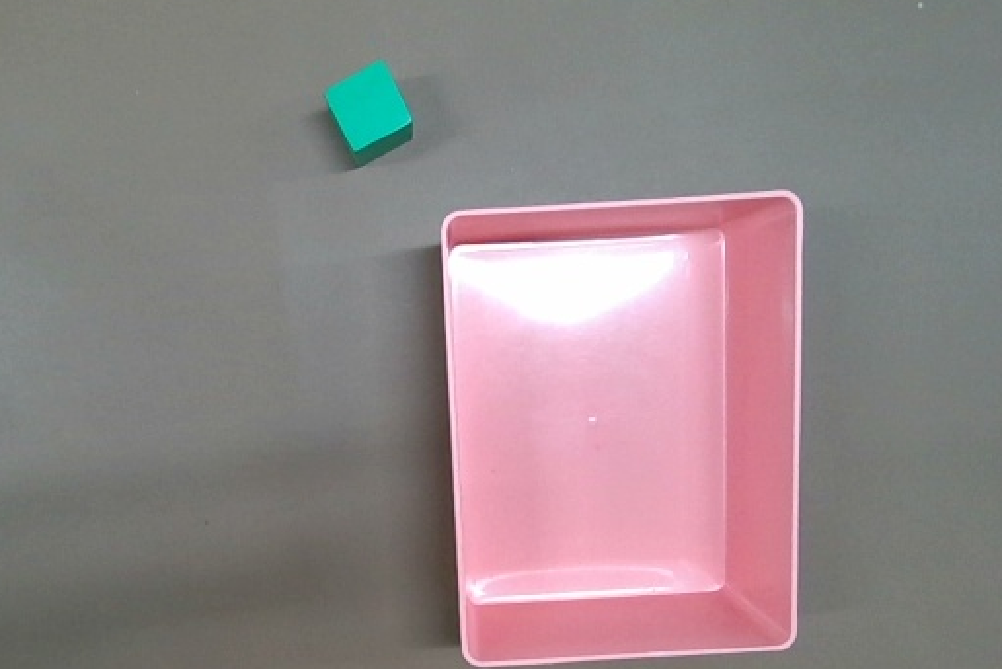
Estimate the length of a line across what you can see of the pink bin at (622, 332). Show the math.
Actual size ≈ 25.5 cm
Edge pixels: (453, 437), (798, 421)
Size in the image = √((798 − 453)² + (437 − 421)²) = 345 px
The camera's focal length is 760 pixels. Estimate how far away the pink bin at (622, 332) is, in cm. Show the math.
Distance = focal length × actual size / size in the image = 760 × 25.5 / 345 = 56.2 cm
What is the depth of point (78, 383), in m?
0.625
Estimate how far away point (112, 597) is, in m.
0.651
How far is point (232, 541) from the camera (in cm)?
64.2
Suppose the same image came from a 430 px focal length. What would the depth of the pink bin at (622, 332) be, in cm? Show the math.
Distance = focal length × actual size / size in the image = 430 × 25.5 / 345 = 31.8 cm
